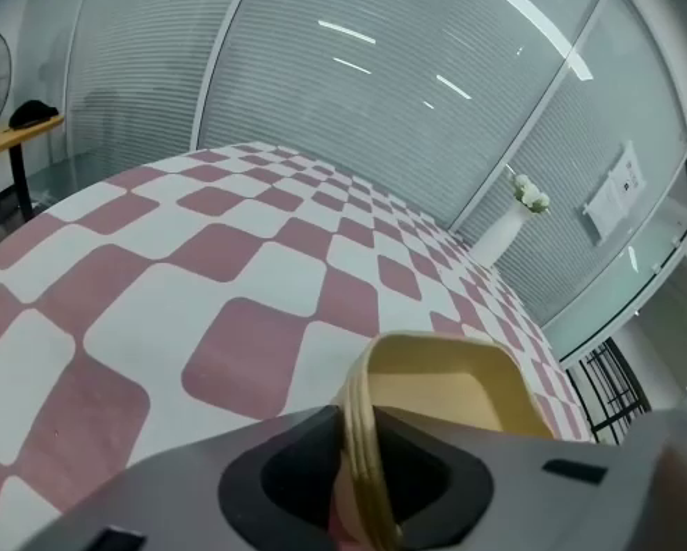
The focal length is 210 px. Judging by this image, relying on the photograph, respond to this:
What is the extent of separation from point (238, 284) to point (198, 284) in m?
0.032

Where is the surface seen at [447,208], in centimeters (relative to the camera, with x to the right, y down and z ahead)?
(40.6, -27.4, 76.8)

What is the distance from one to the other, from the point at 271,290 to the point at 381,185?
70.5 cm

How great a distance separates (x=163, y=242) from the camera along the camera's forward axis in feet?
0.517

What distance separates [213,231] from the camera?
199 millimetres

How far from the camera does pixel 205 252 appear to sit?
0.173m

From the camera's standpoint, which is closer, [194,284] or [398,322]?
[194,284]

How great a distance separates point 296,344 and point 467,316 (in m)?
0.281

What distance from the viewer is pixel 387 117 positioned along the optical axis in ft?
2.027

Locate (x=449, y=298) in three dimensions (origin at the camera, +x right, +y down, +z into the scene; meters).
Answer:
(0.175, 0.035, 0.319)

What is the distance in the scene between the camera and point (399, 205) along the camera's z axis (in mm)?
690

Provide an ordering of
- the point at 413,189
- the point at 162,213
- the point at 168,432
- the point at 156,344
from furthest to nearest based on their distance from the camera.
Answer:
the point at 413,189, the point at 162,213, the point at 156,344, the point at 168,432

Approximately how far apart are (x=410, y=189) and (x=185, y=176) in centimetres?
70.9

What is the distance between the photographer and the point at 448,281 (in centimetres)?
37.3

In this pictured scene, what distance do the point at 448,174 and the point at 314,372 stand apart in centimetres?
82.6

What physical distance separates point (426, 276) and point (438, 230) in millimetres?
431

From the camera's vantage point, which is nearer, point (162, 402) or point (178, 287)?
point (162, 402)

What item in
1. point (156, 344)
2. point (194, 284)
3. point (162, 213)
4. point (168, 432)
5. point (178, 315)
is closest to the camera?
point (168, 432)

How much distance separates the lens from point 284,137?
674mm

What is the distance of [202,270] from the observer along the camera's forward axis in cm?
15.6

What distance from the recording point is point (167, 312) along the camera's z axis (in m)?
0.117

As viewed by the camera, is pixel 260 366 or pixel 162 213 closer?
pixel 260 366

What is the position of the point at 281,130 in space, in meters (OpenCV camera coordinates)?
(-0.216, -0.519, 0.660)
